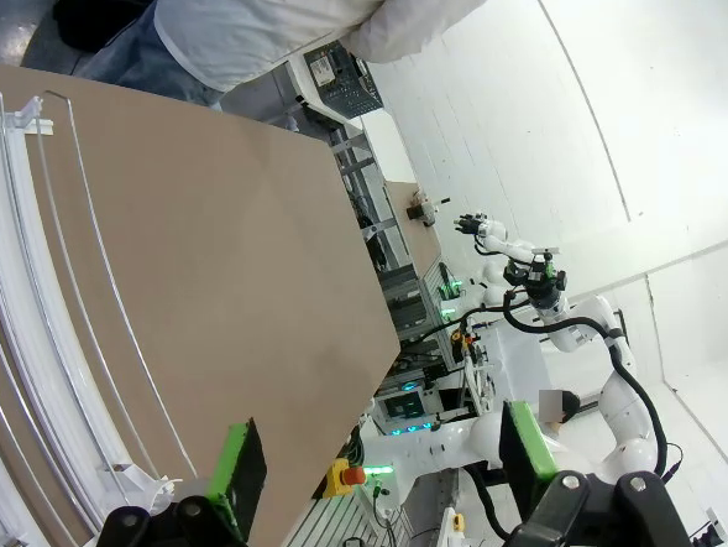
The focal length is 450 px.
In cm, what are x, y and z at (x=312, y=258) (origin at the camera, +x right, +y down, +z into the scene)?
(-9.8, -2.9, 84.6)

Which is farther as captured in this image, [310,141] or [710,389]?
[710,389]

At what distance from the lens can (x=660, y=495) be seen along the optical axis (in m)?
0.08

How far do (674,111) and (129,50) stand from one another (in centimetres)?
419.7

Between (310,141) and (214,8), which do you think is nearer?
(214,8)

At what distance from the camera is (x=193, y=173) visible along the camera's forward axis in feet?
1.84

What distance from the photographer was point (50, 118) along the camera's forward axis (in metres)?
0.35

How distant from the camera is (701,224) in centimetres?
335.5

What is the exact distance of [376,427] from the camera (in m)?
1.19

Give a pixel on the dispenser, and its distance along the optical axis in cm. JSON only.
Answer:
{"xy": [17, 324], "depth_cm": 27.1}

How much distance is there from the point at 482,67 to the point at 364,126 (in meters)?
1.96

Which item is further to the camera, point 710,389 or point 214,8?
point 710,389

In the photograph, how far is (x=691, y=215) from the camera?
3.37m

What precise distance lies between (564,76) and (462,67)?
3.025 ft

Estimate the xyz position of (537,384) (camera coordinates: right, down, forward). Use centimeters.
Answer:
(115.5, 73.4, 278.5)

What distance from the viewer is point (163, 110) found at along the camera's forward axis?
0.53 metres

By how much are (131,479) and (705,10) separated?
4.90 meters

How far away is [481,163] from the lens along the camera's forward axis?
3.90 m
